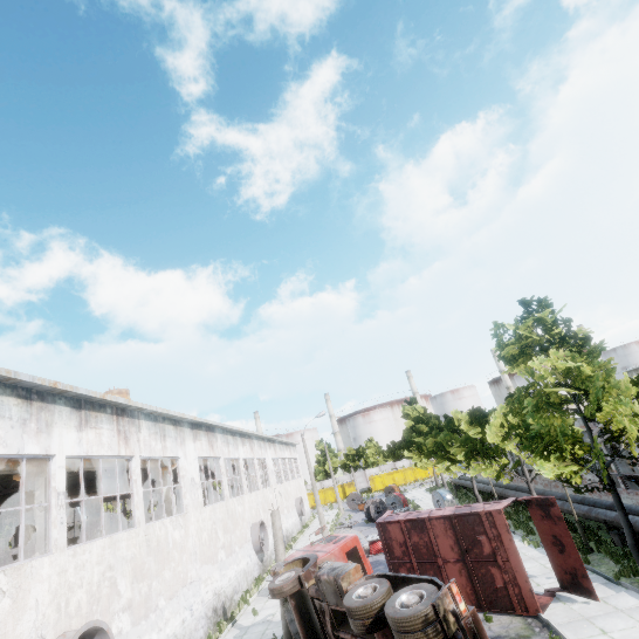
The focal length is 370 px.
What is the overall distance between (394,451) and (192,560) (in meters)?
64.3

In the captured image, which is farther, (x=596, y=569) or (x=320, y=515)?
(x=320, y=515)

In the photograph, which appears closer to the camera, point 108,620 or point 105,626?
point 105,626

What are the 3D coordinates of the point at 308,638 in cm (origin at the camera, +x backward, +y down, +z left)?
(-1168, 1039, 38)

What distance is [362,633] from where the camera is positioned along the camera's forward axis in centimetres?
855

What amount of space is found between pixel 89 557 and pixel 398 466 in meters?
66.7

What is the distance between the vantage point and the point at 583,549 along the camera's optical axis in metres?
15.5

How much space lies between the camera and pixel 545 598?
12307 millimetres

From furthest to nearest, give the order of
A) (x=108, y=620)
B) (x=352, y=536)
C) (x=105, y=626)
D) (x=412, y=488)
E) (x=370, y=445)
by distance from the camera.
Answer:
(x=370, y=445) → (x=412, y=488) → (x=352, y=536) → (x=108, y=620) → (x=105, y=626)

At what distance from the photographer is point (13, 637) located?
794 centimetres

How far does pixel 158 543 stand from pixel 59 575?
522 cm

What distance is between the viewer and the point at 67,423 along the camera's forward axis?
11481mm

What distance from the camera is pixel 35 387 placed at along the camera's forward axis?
1054 centimetres

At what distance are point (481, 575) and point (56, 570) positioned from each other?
13.2 metres

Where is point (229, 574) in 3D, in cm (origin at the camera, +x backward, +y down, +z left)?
(-1986, 1414, 497)

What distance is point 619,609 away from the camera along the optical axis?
10921mm

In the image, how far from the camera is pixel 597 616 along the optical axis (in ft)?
35.6

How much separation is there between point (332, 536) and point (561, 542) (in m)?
8.03

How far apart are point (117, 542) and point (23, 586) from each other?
374cm

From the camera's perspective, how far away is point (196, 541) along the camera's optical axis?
56.6 ft

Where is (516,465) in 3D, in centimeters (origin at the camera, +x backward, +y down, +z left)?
(-2091, 822, -1089)

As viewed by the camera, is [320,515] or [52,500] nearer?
[52,500]

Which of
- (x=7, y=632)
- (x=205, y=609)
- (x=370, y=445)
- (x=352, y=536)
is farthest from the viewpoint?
(x=370, y=445)
